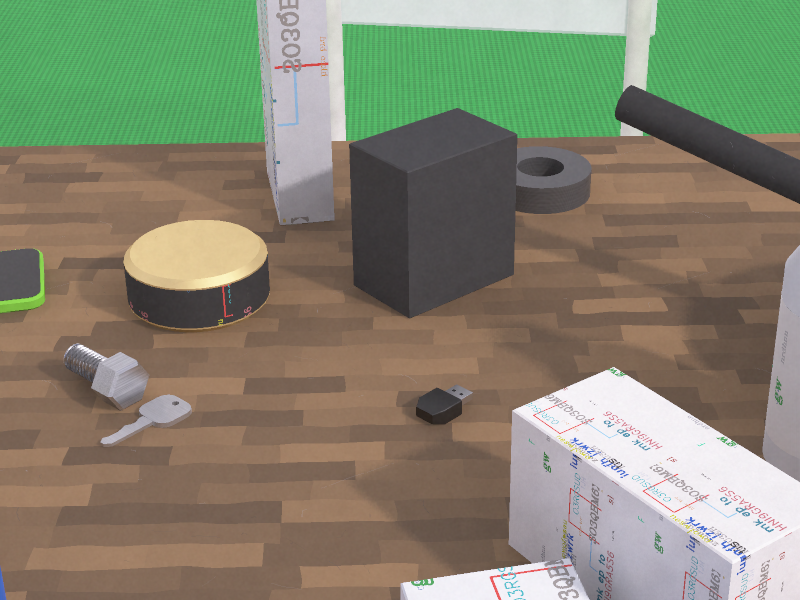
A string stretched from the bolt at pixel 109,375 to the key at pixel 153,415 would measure 3.1 cm.
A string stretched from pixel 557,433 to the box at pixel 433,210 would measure 24.8 cm.
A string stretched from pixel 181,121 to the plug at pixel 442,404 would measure 258.9 cm.
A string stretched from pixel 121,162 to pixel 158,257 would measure 22.6 cm.
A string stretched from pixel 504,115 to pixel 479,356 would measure 249.1 cm.
